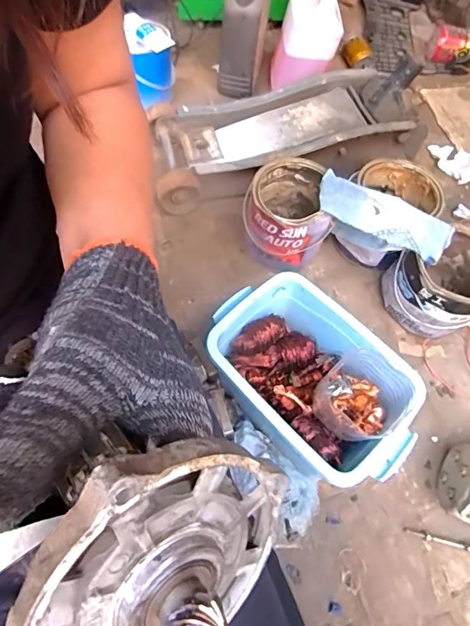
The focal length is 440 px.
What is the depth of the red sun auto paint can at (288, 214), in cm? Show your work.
Opposite edges: (287, 157), (287, 270)
Actual span ≈ 20.9 cm
Apparent span = 270 - 157 = 113 px
Depth = focal length · actual span / apparent span = 440 · 20.9 / 113 = 81.4 cm
